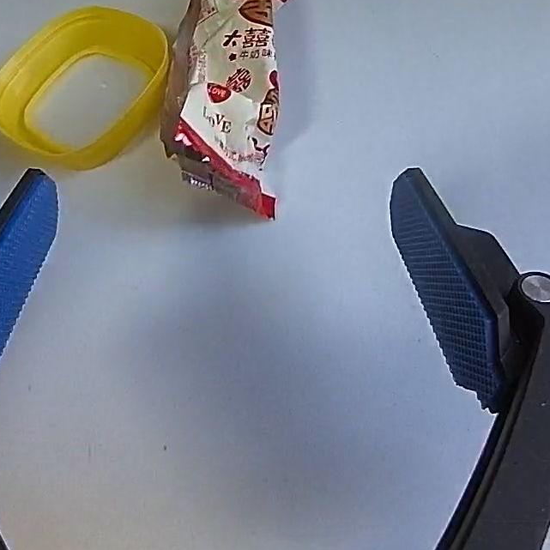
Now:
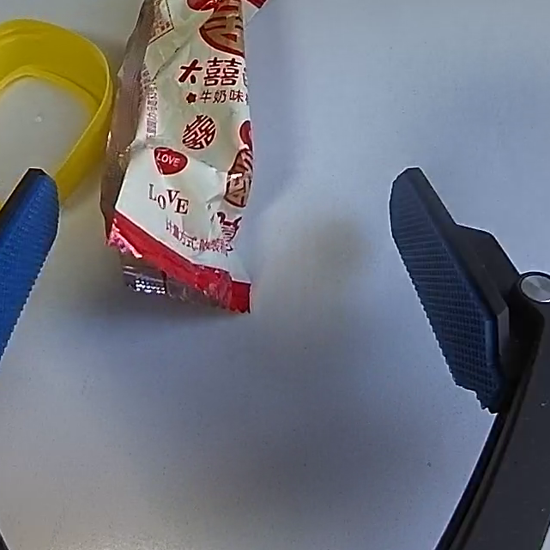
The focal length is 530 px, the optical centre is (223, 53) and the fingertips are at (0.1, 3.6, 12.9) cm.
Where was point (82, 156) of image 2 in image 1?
[140, 110]
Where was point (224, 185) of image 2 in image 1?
[257, 112]
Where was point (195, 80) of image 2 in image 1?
[235, 44]
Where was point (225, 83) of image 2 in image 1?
[258, 45]
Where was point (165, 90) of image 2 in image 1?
[211, 52]
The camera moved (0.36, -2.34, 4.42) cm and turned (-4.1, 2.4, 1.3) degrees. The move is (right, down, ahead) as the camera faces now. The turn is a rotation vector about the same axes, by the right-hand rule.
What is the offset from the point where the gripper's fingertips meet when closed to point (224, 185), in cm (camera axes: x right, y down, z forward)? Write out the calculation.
Match in image 1: (257, 112)
Lens distortion: small
Without the rotation = (257, 112) rotated by (4.1, -2.4, -1.3) degrees = (236, 73)
Shift in y = 73 − 185 = -112 px
Pixels from centre = 73 − 53 = 20 px
Depth = (focal length × move down − pixels from centre × move ahead) ÷ shift = (530 × (-2.34) − 20 × 4.42) ÷ (-112) = (-1240.2 − 88.4) ÷ (-112) = -1328.6 ÷ (-112) = 11.9 cm
Right of the camera = (x − centre x) × depth ÷ focal length = (224 − 223) × 11.9 ÷ 530 = 0.0 cm
Down from the camera = (y − centre y) × depth ÷ focal length = (185 − 53) × 11.9 ÷ 530 = 3.0 cm
Offset = (right, down, depth) − fingertips = (0.0, 3.0, 11.9) − (0.1, 3.6, 12.9) = (-0.1, -0.6, -1.0) cm
Between the fingers? yes
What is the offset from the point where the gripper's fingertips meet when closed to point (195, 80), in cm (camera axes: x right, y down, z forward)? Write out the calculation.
Match in image 1: (235, 44)
Lens distortion: small
Without the rotation = (235, 44) rotated by (4.1, -2.4, -1.3) degrees = (212, 6)
Shift in y = 6 − 80 = -74 px
Pixels from centre = 6 − 53 = -47 px
Depth = (focal length × move down − pixels from centre × move ahead) ÷ shift = (530 × (-2.34) − (-47) × 4.42) ÷ (-74) = (-1240.2 − (-207.74)) ÷ (-74) = -1032.46 ÷ (-74) = 14.0 cm
Right of the camera = (x − centre x) × depth ÷ focal length = (195 − 223) × 14.0 ÷ 530 = -0.7 cm
Down from the camera = (y − centre y) × depth ÷ focal length = (80 − 53) × 14.0 ÷ 530 = 0.7 cm
Offset = (right, down, depth) − fingertips = (-0.7, 0.7, 14.0) − (0.1, 3.6, 12.9) = (-0.8, -2.9, 1.1) cm
Between the fingers? no
